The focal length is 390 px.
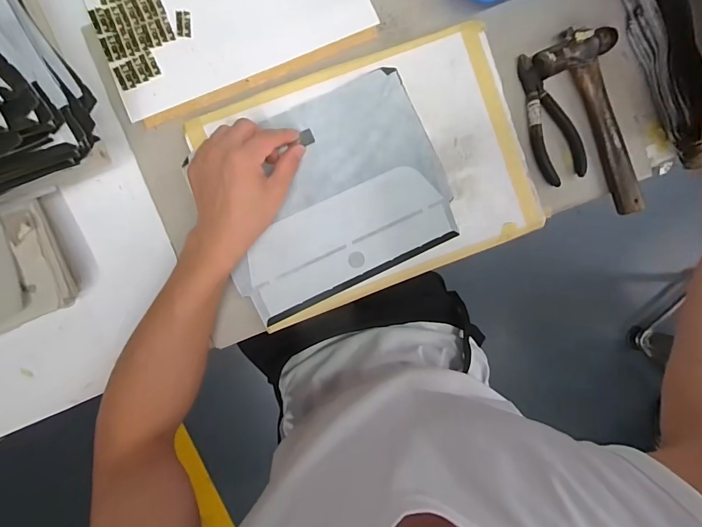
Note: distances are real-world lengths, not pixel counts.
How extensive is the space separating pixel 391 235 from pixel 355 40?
0.22 meters

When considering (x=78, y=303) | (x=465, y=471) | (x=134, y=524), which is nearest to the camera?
(x=465, y=471)

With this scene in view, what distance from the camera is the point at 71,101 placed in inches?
13.39

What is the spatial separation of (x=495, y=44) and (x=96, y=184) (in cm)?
45.5

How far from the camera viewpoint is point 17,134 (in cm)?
28.2

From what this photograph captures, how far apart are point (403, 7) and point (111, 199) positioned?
0.38m

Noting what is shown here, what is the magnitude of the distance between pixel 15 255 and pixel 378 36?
430mm

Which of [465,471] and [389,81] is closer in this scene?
[465,471]

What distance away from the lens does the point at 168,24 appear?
41.4 cm

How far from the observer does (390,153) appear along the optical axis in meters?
0.42

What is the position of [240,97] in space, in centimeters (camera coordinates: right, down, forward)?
(-11.9, -17.8, 42.5)

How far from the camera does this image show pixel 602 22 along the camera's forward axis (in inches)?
17.33

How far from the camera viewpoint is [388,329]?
584mm

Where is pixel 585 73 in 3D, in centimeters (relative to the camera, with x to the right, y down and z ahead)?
(25.8, -20.9, 43.4)

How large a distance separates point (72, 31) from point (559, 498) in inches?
23.10

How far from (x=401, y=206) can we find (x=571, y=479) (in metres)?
0.28

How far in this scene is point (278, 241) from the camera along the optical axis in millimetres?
420

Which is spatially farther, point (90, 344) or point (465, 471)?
point (90, 344)

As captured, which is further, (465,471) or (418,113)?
(418,113)

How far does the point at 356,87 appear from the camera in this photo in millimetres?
424

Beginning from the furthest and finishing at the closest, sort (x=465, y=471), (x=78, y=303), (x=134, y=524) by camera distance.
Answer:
1. (x=78, y=303)
2. (x=134, y=524)
3. (x=465, y=471)

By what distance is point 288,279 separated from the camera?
0.43 m

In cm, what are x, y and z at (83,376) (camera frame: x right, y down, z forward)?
(-28.8, 12.2, 42.5)
